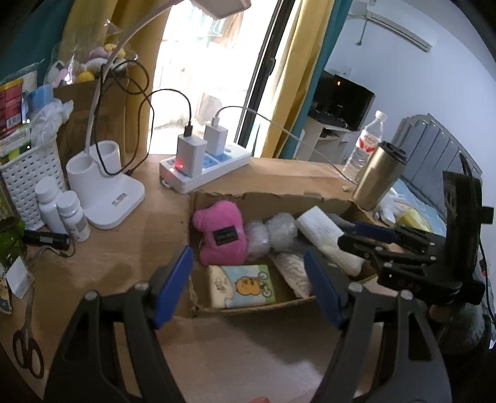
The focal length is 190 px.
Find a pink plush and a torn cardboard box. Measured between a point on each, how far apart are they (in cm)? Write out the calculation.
Pink plush: pixel (221, 232), depth ≈ 19.1 cm
Torn cardboard box: pixel (273, 196), depth ≈ 22.4 cm
Gap across the image ≈ 6.8 cm
Depth gap = 22.4 - 19.1 = 3.3 cm
Distance = sqrt(gap across the image^2 + depth gap^2) = sqrt(6.8^2 + 3.3^2) = 7.6 cm
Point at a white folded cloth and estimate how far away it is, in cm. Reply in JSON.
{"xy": [325, 233], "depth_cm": 21.6}
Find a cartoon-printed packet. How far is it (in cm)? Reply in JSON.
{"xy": [240, 285], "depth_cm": 17.0}
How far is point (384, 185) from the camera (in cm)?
34.8
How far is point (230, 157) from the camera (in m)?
0.361
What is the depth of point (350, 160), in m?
0.461
